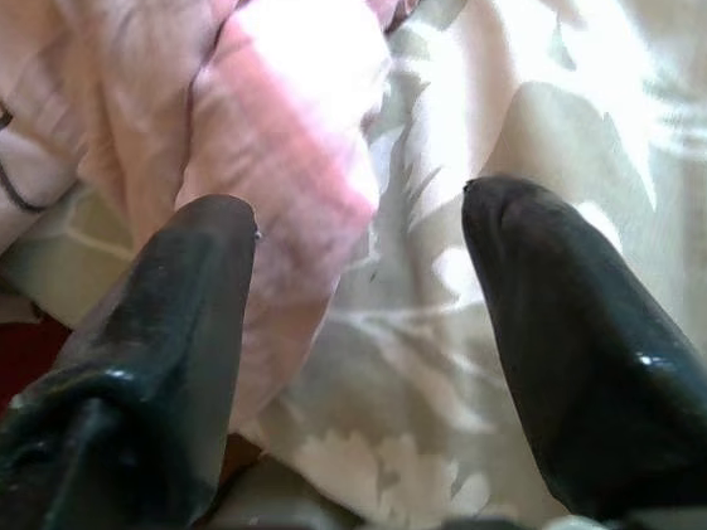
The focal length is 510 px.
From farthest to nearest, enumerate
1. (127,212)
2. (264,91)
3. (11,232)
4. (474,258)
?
(11,232) > (127,212) > (264,91) > (474,258)

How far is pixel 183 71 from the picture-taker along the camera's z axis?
0.423ft

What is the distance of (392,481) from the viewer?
0.177m

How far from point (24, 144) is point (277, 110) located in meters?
0.113

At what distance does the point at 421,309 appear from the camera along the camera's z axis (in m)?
0.167

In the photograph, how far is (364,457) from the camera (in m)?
0.180

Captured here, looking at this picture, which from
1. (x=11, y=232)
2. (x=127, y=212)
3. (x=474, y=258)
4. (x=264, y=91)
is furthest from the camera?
(x=11, y=232)

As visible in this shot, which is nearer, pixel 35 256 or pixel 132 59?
pixel 132 59

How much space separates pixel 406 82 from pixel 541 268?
4.54 inches

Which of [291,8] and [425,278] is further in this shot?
[425,278]

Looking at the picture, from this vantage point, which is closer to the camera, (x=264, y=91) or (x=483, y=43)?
(x=264, y=91)

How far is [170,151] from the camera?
0.139 metres

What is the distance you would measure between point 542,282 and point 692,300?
3.97 inches

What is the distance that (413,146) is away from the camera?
0.562 ft

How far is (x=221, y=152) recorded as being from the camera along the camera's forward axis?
0.127 meters

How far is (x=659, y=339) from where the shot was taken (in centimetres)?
5.8

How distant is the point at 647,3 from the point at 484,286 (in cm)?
14.2

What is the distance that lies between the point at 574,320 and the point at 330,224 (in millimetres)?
73

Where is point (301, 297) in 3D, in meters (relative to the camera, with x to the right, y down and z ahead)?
(-0.014, 0.009, 0.134)

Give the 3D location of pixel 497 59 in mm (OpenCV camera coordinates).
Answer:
(50, -71, 173)

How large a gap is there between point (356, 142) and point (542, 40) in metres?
0.093

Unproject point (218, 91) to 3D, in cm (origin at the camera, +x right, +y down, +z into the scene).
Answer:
(-3.4, -4.4, 12.6)

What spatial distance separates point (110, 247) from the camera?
0.214 meters
